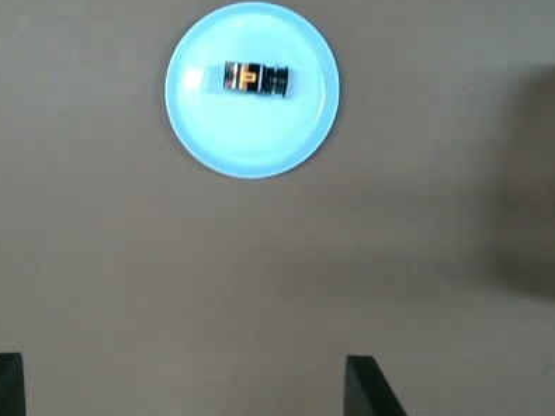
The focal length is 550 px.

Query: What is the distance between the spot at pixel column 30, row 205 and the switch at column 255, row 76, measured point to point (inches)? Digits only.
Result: 11.7
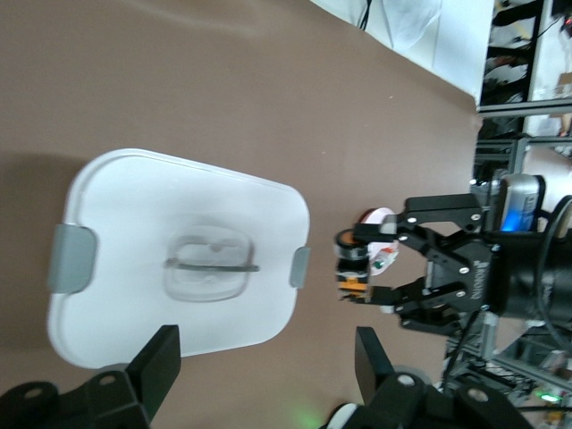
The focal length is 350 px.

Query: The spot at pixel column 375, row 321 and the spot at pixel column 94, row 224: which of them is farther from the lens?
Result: spot at pixel column 375, row 321
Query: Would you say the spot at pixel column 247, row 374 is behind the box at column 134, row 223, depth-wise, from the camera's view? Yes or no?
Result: yes
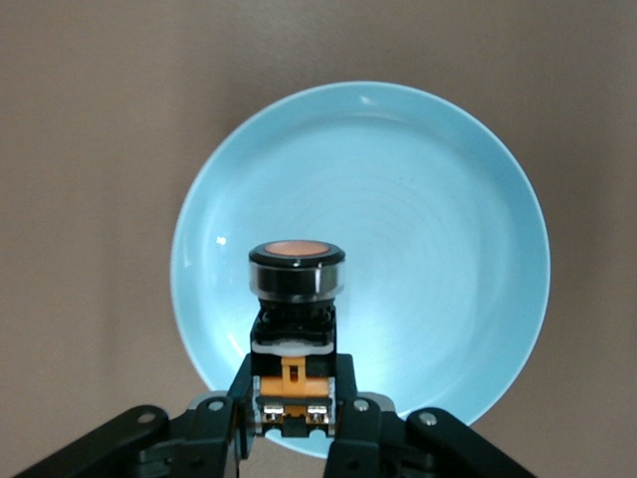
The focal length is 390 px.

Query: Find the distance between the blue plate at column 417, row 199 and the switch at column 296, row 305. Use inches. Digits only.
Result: 4.1
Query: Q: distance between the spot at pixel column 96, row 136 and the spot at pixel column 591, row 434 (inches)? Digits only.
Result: 12.5
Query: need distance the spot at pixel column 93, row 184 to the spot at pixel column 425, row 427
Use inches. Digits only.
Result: 7.5
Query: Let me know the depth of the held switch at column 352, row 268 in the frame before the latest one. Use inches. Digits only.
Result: 12.9
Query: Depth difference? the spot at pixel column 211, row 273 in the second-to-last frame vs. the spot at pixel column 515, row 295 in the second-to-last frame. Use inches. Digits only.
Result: 6.4
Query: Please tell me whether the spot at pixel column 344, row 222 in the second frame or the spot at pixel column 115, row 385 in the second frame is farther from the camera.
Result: spot at pixel column 344, row 222 in the second frame
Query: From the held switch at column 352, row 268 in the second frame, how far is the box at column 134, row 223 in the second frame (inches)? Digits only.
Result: 9.0
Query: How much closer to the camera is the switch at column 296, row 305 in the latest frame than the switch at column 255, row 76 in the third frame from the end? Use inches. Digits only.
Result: 16.9
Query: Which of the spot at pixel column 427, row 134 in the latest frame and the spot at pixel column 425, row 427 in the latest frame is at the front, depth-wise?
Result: spot at pixel column 425, row 427 in the latest frame
